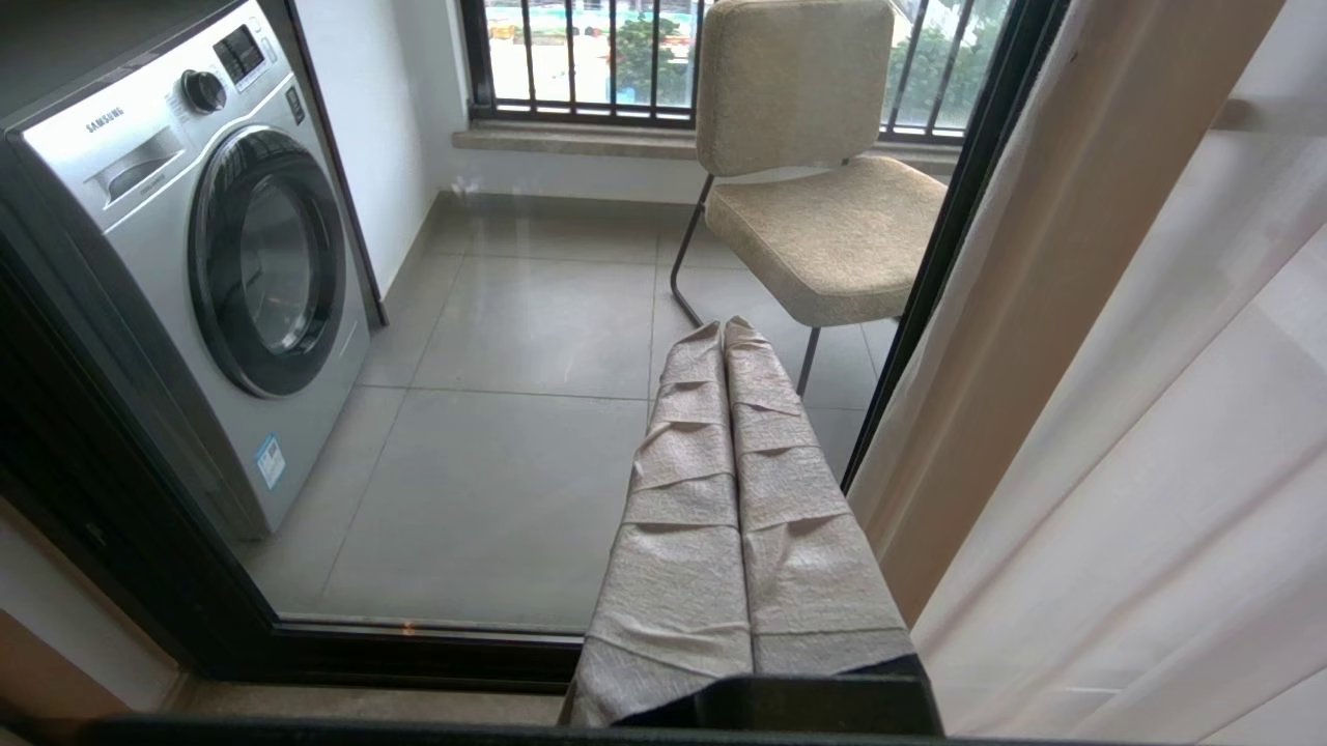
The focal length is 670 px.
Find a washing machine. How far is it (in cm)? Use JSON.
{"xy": [172, 148], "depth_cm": 93.2}
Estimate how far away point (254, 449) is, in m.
1.172
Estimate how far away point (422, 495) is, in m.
1.394
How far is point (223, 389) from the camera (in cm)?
107.1
